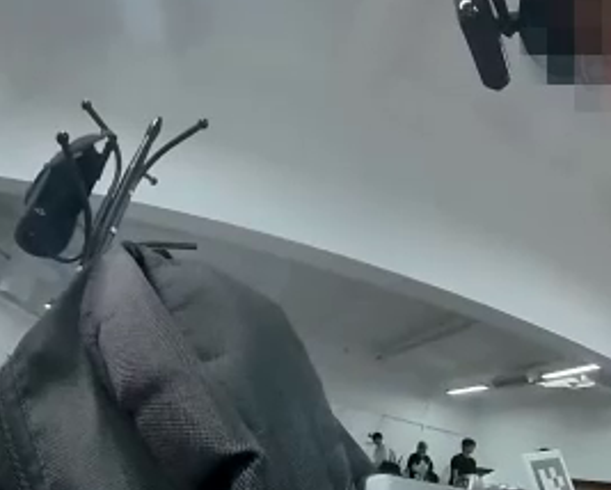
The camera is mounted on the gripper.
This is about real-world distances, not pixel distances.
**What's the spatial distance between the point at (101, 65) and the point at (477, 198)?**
Close to 2.821 m.

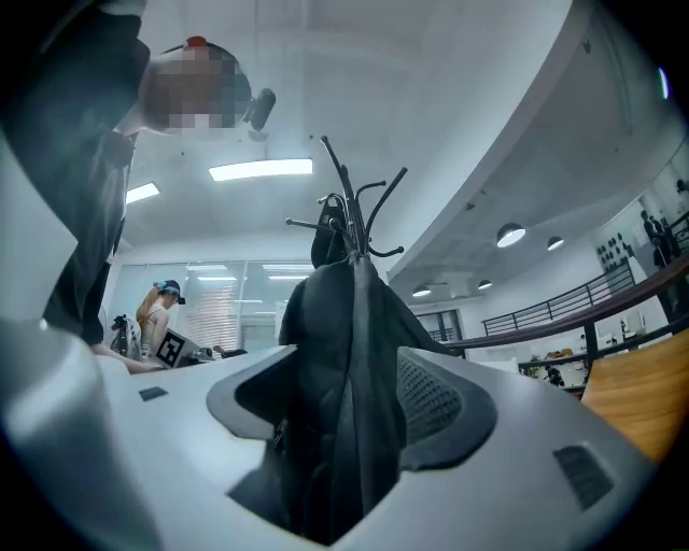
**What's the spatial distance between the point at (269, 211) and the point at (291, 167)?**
Close to 1.222 m.

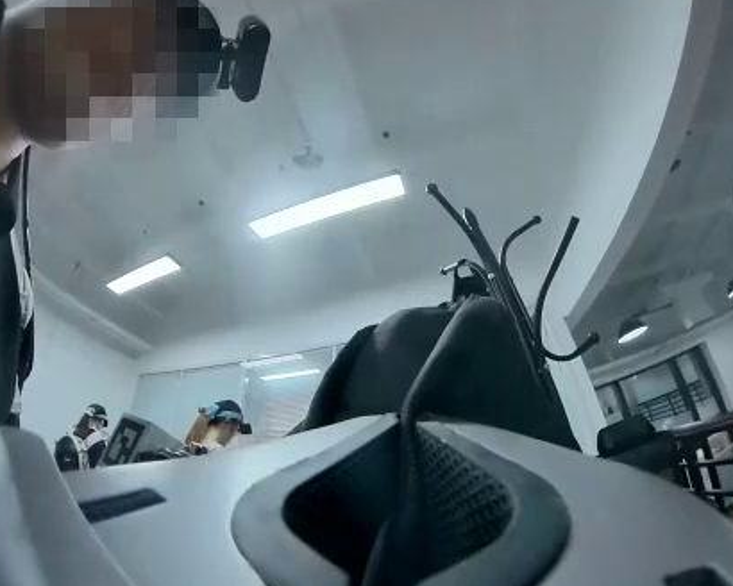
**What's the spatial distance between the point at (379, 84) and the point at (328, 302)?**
Close to 2.209 m.

